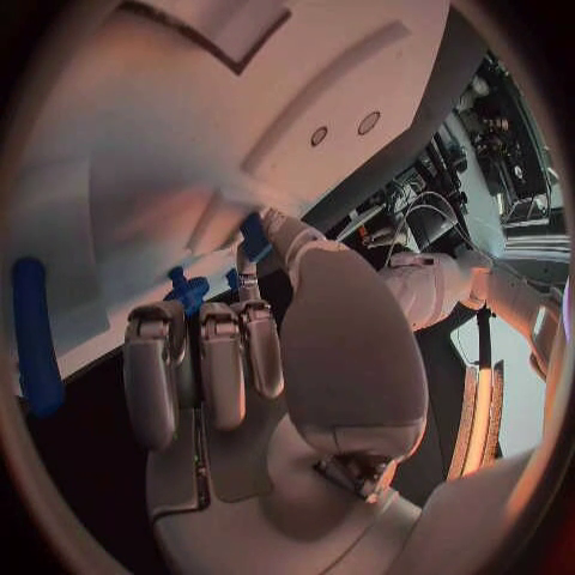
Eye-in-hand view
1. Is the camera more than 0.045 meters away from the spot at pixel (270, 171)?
yes
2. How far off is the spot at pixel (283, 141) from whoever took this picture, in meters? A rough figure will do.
0.07
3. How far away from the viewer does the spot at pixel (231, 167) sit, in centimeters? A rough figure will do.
7
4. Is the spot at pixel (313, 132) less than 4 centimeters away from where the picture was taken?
no
